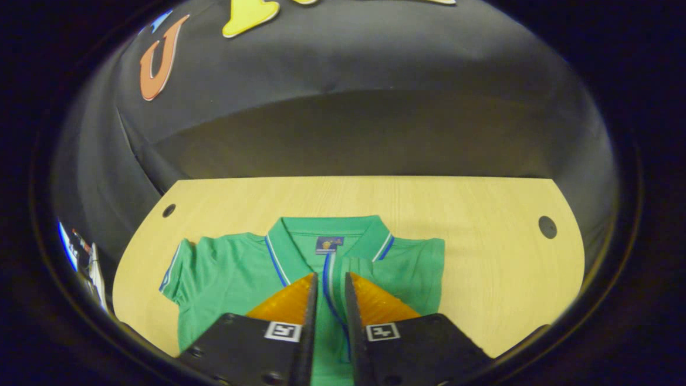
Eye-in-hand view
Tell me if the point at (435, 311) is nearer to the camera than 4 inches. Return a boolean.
False

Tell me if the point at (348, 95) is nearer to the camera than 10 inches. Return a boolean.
True

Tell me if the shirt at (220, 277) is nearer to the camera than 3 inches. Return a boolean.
False

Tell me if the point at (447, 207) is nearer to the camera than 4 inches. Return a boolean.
False

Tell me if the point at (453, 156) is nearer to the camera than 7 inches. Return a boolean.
False

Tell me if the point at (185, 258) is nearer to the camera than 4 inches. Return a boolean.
False

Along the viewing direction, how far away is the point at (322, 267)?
The depth is 7.9 inches.

